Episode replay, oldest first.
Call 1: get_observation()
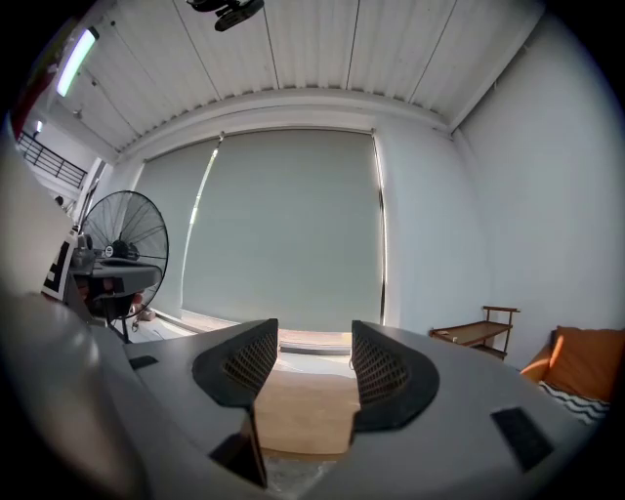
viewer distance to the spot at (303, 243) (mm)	1124
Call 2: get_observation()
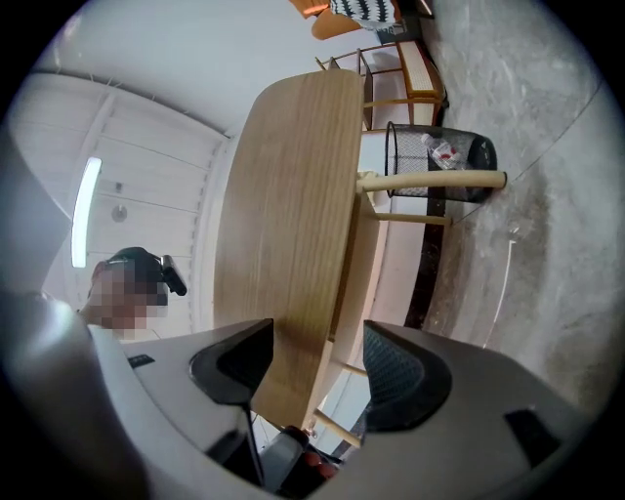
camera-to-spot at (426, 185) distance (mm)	261
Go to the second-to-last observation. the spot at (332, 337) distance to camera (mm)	1093
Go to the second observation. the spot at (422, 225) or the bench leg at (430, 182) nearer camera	bench leg at (430, 182)
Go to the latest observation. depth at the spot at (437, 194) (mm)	327
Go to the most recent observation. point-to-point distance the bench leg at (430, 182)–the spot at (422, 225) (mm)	488
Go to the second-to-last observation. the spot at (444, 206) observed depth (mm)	980
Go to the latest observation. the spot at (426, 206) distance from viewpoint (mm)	634
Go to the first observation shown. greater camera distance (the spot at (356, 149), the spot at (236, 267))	spot at (356, 149)
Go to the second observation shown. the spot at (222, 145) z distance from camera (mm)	1908
